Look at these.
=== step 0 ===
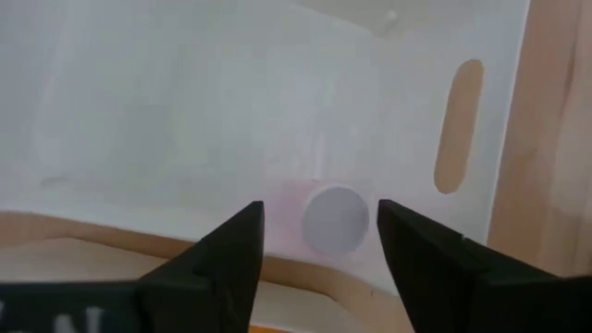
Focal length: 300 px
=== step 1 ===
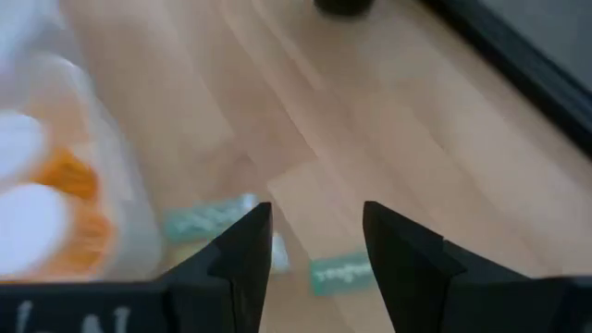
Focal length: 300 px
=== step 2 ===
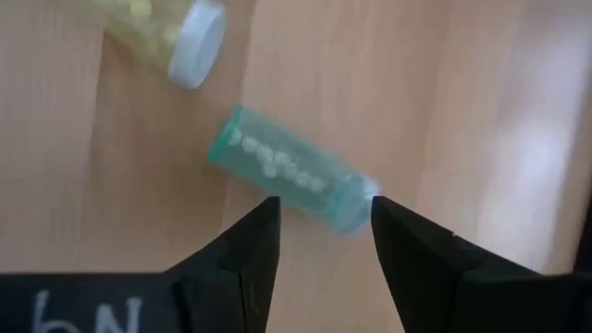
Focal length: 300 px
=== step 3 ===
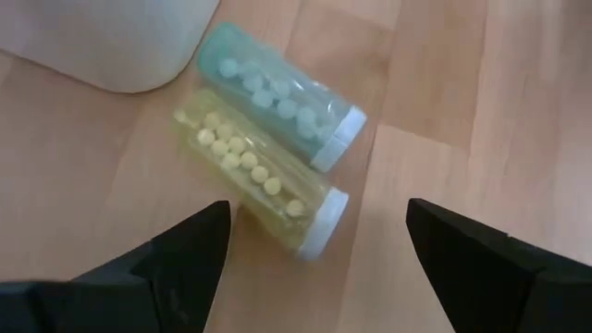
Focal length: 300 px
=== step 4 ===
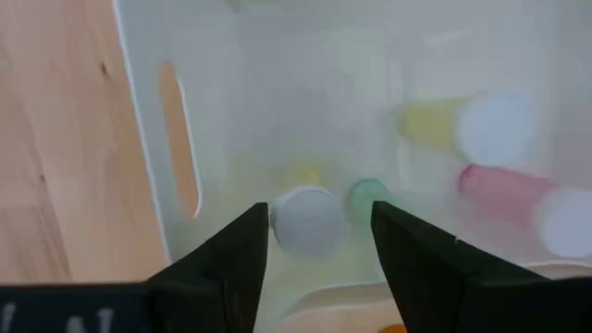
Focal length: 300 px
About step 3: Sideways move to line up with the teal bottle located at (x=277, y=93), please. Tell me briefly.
1.7 centimetres to the left or so.
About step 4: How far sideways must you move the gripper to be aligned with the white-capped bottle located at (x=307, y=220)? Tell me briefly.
0.6 centimetres to the left, roughly.
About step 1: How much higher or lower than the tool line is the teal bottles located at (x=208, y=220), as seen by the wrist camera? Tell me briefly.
Should be 5.1 centimetres down.
